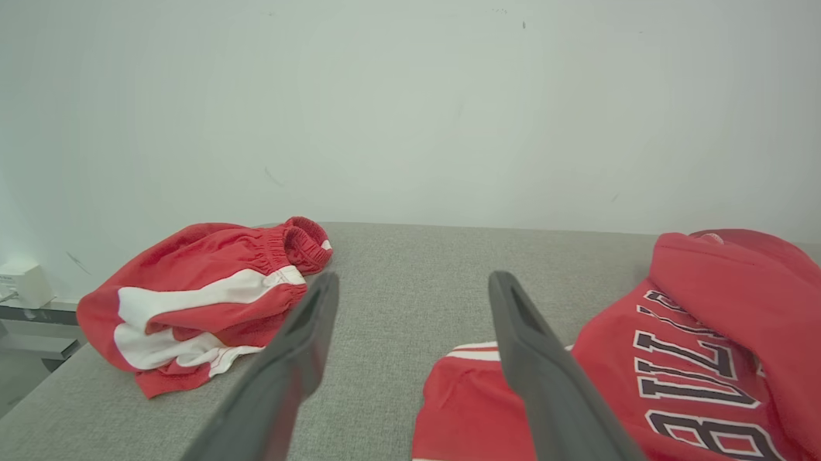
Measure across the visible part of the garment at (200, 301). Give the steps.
Actual span ~ 22.5 cm
Opposite edges: (106, 358), (321, 228)
Span in pixels = sqrt((321 - 106)**2 + (358 - 228)**2) = 251 px
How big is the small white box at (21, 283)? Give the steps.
Actual span ~ 10.9 cm
Opposite edges: (11, 262), (34, 309)
Span in pixels = sqrt((34 - 11)**2 + (309 - 262)**2) = 52 px
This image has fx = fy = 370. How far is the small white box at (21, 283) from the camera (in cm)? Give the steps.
Distance = focal length * actual span / span in pixels = 370 * 10.9 / 52 = 77.6 cm
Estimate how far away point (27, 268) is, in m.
0.730
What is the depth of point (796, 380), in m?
0.206
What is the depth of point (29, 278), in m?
0.728
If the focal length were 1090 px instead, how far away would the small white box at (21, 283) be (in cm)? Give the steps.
Distance = focal length * actual span / span in pixels = 1090 * 10.9 / 52 = 228.5 cm
